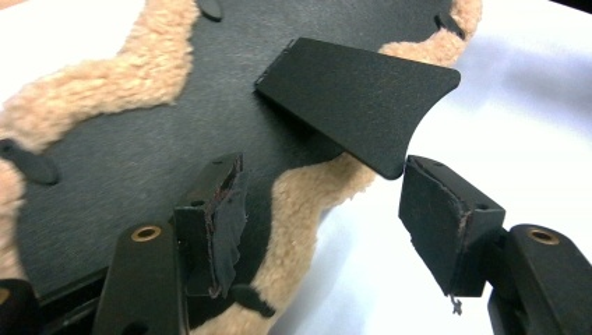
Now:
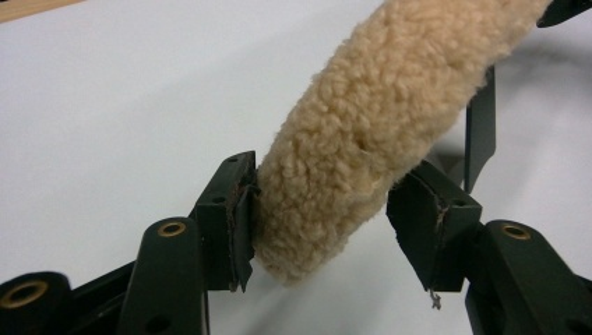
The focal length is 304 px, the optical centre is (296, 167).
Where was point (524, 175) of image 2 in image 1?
hidden
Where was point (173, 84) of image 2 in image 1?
hidden
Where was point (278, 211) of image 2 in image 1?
moved
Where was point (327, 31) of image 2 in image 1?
hidden
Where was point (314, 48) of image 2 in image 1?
hidden
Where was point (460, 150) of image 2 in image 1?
hidden
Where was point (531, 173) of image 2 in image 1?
hidden
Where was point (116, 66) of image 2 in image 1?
out of view
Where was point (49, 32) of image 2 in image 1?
out of view
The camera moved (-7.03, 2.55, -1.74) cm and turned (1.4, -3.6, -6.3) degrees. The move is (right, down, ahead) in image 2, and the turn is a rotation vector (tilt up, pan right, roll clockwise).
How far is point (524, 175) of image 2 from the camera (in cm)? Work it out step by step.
Match in image 1: hidden, so can't triangulate
Depth: about 20.8 cm
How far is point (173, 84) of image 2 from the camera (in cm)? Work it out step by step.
Match in image 1: hidden, so can't triangulate
Depth: about 23.2 cm
